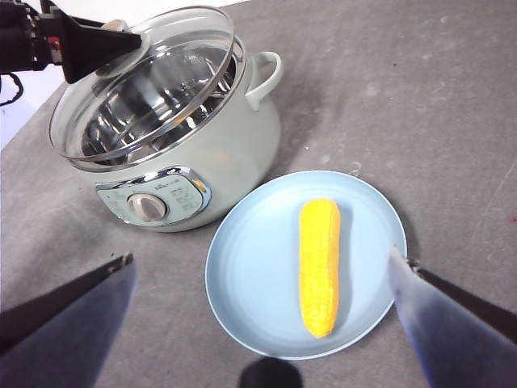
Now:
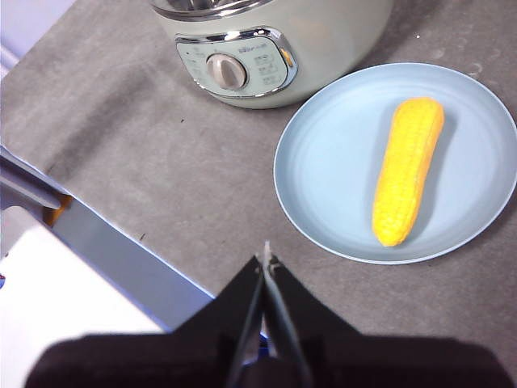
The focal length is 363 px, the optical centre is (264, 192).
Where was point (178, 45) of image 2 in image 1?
[99, 192]
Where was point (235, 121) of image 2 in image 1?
[165, 245]
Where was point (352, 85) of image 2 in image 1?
[262, 196]
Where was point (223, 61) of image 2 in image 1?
[142, 199]
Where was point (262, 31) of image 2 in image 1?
[173, 170]
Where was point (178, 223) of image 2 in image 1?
[119, 363]
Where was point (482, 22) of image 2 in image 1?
[352, 129]
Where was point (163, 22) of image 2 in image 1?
[84, 174]
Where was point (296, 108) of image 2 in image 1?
[218, 223]
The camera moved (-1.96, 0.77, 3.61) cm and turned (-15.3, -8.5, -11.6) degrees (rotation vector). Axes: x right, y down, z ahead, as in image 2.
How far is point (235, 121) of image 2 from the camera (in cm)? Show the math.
In image 1: (165, 245)
Lens distortion: small
Corrected for the turn = (165, 245) rotated by (15.3, 8.5, 11.6) degrees = (222, 133)
Shift in x = 222 − 235 = -13 px
Pixels from centre = 222 − 264 = -42 px
Depth = (focal length × move right − pixels from centre × move ahead) / shift = (363 × (-1.96) − (-42) × 3.61) / (-13) = (-711.48 − (-151.62)) / (-13) = -559.86 / (-13) = 43.1 cm
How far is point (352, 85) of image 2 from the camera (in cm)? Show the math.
In image 1: (262, 196)
Lens distortion: small
Corrected for the turn = (262, 196) rotated by (15.3, 8.5, 11.6) degrees = (326, 102)
Shift in x = 326 − 352 = -26 px
Pixels from centre = 326 − 264 = 62 px
Depth = (focal length × move right − pixels from centre × move ahead) / shift = (363 × (-1.96) − 62 × 3.61) / (-26) = (-711.48 − 223.82) / (-26) = -935.3 / (-26) = 36.0 cm
